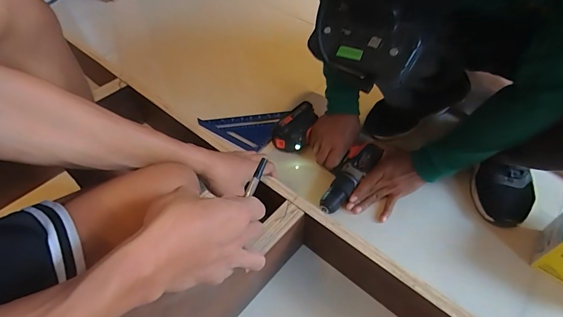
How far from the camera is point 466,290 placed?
60.8cm

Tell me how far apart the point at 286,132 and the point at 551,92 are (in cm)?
44.7

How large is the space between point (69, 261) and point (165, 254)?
113 mm

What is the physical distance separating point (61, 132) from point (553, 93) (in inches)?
23.04

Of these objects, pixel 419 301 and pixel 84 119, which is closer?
pixel 84 119

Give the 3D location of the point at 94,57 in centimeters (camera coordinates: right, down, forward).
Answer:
(-45.0, -24.3, 82.4)

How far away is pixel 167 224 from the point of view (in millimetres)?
277

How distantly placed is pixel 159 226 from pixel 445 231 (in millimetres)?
567

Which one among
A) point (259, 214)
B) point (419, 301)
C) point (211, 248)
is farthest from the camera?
point (419, 301)

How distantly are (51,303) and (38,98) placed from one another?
7.72 inches

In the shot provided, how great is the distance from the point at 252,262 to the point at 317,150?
418mm

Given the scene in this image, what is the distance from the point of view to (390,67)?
0.29 m

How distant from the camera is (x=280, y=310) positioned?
57.1 cm

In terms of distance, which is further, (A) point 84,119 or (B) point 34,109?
(A) point 84,119

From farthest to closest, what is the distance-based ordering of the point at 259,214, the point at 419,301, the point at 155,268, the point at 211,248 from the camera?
the point at 419,301
the point at 259,214
the point at 211,248
the point at 155,268

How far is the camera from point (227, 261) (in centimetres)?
33.0

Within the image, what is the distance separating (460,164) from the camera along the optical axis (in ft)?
2.04

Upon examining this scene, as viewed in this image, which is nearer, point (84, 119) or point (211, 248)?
point (211, 248)

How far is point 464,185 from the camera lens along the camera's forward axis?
0.67 m

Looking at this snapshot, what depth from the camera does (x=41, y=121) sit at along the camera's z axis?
328 mm

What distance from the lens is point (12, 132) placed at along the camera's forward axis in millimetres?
311

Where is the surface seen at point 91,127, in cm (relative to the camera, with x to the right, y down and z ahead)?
(-20.1, -3.3, 36.1)

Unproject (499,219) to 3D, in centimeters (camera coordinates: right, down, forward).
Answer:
(40.8, 11.4, 63.9)
